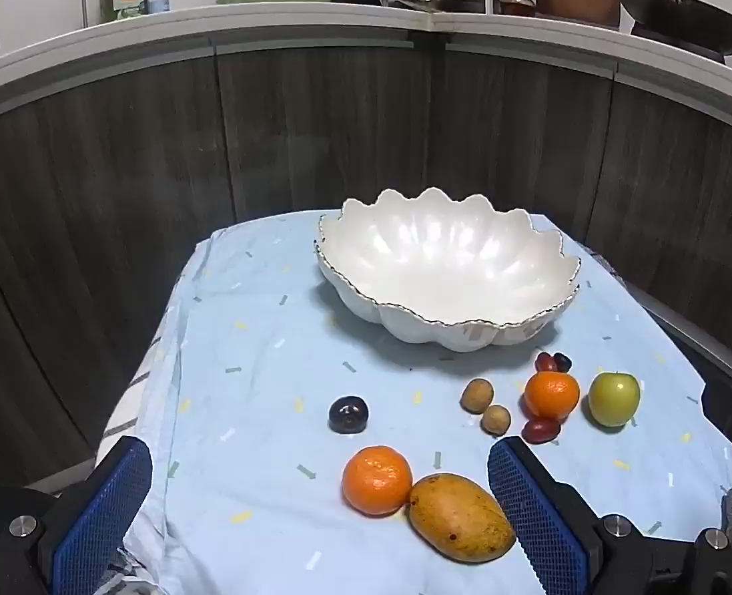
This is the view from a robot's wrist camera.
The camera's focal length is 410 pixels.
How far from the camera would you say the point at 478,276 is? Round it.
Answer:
19 inches
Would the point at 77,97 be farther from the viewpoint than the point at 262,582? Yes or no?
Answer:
yes
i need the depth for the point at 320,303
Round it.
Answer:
17 inches
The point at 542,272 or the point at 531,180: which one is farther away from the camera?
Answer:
the point at 531,180
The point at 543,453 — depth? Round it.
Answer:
11 inches
